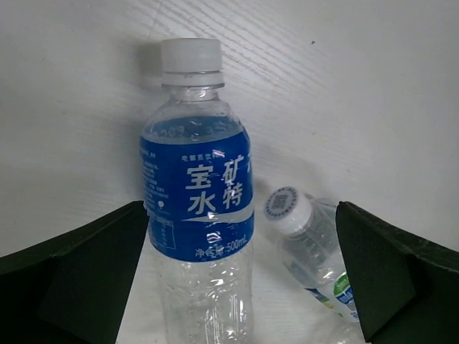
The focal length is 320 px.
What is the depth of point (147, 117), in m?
0.19
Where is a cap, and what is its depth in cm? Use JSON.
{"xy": [191, 60], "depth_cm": 15.0}
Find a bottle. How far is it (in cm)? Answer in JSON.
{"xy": [195, 144], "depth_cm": 14.8}
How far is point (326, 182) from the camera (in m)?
0.28
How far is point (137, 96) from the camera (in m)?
0.18
